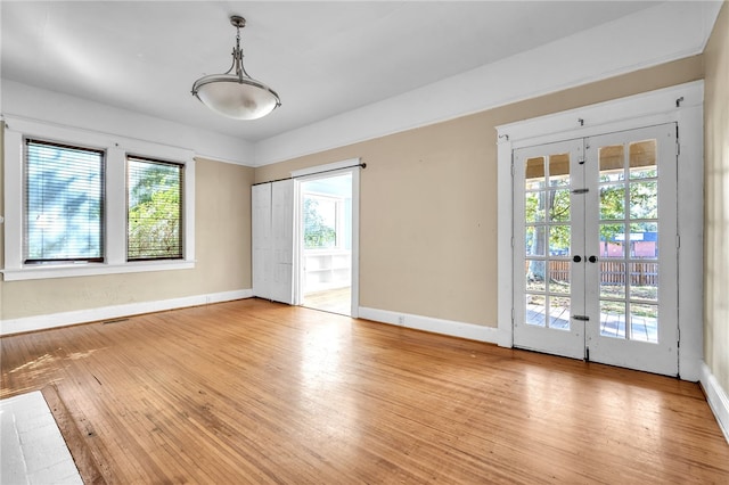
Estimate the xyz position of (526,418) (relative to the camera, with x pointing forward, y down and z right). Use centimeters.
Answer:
(221, 118, 109)

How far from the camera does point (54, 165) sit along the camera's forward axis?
14.9ft

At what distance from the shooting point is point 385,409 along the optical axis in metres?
2.33

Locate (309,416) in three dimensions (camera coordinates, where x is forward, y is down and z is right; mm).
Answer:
(2248, 1181, -376)

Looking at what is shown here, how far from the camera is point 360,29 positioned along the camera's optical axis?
317 centimetres

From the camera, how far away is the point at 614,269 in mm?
3076

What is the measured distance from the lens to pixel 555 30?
125 inches

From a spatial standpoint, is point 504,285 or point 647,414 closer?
point 647,414

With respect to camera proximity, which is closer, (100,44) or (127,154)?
(100,44)

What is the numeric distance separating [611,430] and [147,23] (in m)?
4.87

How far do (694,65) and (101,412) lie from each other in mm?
5315

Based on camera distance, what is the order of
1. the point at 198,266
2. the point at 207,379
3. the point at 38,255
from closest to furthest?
the point at 207,379, the point at 38,255, the point at 198,266

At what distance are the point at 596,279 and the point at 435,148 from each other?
2.28 meters

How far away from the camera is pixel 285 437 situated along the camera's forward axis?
6.57ft

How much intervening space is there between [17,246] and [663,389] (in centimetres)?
702

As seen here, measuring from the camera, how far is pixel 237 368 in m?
3.10

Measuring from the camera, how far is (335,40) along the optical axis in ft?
11.0

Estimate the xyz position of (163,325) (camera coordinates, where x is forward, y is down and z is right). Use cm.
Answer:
(465, 116, -283)

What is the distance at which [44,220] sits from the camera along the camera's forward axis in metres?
4.44

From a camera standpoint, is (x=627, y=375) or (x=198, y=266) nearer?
(x=627, y=375)

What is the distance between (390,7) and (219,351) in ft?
12.3

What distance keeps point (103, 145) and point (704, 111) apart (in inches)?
276

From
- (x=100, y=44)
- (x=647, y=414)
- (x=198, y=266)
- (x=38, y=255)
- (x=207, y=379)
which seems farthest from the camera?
(x=198, y=266)
